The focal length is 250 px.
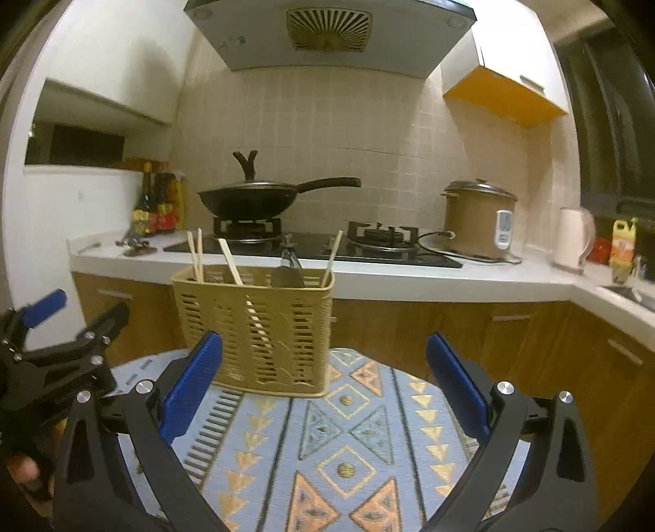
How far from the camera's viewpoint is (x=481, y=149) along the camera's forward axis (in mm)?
928

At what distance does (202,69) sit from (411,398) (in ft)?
4.76

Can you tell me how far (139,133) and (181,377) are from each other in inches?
54.76

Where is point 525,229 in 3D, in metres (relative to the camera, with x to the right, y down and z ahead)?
(1.044, -0.194, 1.010)

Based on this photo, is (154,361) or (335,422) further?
(154,361)

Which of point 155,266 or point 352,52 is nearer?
point 155,266

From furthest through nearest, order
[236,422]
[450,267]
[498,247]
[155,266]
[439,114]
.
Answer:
[439,114]
[498,247]
[450,267]
[155,266]
[236,422]

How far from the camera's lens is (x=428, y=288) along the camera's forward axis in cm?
45.1

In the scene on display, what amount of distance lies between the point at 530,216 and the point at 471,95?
26.27 inches

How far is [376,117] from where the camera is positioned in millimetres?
913

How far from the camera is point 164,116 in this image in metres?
0.81

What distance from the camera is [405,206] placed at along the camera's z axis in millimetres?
1002

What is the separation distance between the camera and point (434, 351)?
10.1 centimetres

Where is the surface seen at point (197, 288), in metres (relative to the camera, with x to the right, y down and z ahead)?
(-0.140, 0.024, 0.248)

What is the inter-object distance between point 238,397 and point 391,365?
35.8cm

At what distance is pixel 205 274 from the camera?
1.042ft

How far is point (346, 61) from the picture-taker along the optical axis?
82.2 cm
